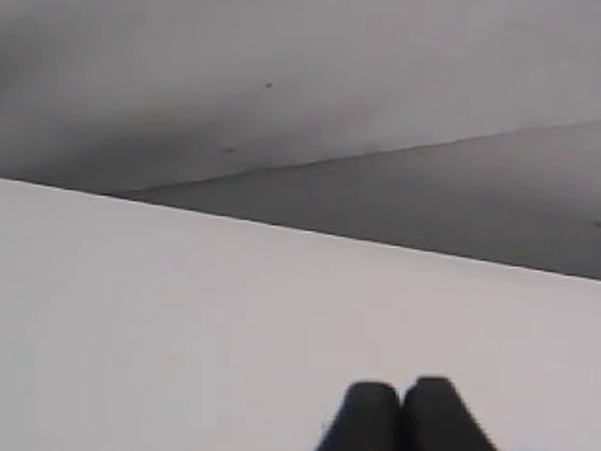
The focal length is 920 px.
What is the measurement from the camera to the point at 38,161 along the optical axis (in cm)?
78.0

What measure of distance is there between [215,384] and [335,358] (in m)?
0.081

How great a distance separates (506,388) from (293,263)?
17.4 centimetres

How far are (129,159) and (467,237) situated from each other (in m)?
0.304

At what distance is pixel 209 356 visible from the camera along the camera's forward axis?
557 millimetres

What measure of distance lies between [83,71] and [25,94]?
5.1 cm

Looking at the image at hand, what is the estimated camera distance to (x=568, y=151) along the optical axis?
2.541 ft

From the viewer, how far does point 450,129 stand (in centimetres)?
76.2

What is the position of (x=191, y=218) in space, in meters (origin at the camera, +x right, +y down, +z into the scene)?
(-0.079, -0.005, 0.678)

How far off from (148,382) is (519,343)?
0.258 meters

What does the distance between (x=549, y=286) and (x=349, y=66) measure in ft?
0.766

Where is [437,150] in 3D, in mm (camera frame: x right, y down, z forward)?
(117, -65, 776)

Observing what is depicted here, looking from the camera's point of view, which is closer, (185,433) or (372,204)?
(185,433)

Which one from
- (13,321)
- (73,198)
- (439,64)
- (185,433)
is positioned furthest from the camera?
(439,64)

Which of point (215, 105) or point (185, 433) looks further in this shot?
point (215, 105)

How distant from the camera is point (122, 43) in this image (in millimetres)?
715

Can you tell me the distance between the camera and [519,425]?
1.828 feet

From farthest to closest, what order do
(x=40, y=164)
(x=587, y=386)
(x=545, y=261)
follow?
(x=545, y=261), (x=40, y=164), (x=587, y=386)

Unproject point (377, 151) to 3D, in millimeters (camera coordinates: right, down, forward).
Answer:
(65, -62, 774)

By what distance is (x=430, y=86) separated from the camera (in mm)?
737

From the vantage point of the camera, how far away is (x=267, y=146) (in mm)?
771

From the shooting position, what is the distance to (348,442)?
0.316 feet

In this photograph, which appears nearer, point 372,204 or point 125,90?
point 125,90
